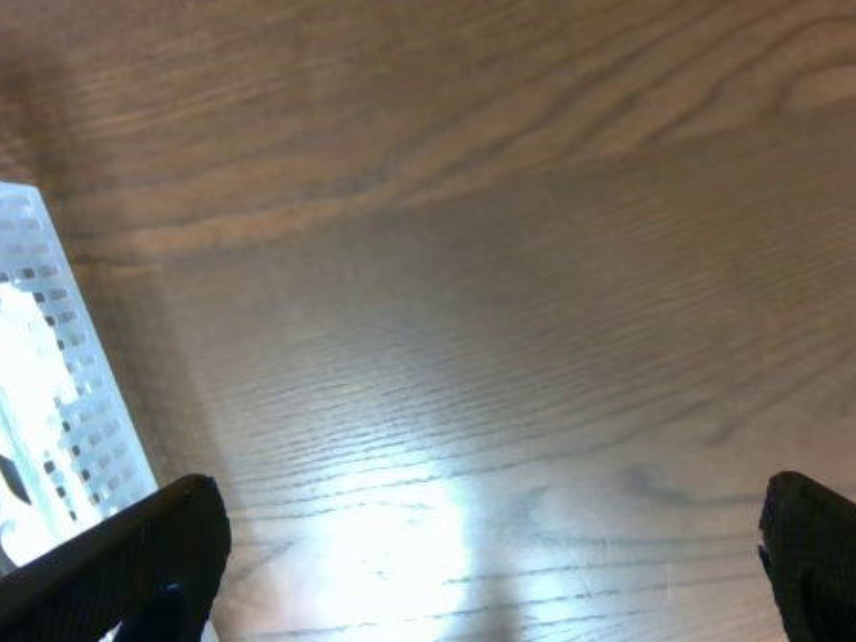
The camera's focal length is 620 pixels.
Input: Robot, how far are your fingertips from the white plastic utensil at pixel (25, 538)? Roughly is fine.
Output: roughly 40 centimeters
